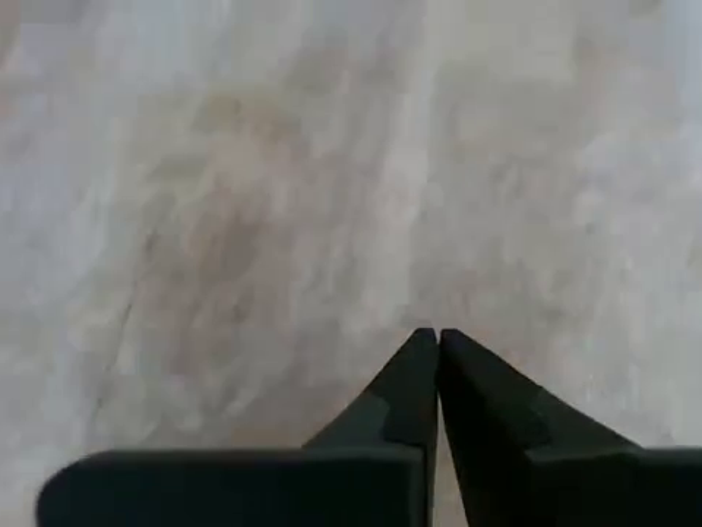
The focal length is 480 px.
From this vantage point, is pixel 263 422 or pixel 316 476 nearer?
pixel 316 476

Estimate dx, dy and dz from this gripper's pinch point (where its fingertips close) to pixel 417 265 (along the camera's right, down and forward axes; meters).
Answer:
(-0.001, -0.020, 0.037)

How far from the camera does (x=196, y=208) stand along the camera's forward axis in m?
0.149

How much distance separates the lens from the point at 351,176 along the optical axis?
0.151 metres

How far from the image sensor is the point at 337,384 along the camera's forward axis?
0.138 m

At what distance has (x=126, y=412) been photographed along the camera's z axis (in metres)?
0.137

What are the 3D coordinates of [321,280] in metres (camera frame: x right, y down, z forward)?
(-0.009, 0.005, 0.144)

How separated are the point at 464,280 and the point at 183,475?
119mm

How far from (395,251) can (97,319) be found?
0.290ft

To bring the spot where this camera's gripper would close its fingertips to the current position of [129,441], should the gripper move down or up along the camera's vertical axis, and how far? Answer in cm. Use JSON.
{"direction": "down", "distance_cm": 2.9}

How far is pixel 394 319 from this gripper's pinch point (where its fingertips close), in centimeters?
3.5

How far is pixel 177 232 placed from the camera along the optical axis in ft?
0.484

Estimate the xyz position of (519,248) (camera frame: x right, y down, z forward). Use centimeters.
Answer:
(5.4, -0.5, 14.6)

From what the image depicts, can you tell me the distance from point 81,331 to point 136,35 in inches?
3.74

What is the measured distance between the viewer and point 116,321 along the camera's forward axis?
0.142 metres

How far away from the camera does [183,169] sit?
0.151 metres

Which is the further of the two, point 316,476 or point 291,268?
point 291,268

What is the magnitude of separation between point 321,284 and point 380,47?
3.26 inches

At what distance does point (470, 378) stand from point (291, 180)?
0.310ft

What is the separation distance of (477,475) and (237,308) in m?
0.090

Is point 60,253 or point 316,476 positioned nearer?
point 316,476

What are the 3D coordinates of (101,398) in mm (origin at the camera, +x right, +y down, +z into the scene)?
(-69, 38, 138)

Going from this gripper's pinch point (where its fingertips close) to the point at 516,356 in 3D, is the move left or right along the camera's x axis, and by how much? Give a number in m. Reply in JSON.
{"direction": "right", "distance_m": 0.029}

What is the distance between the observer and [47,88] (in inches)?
6.17

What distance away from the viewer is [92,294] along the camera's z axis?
0.144 metres
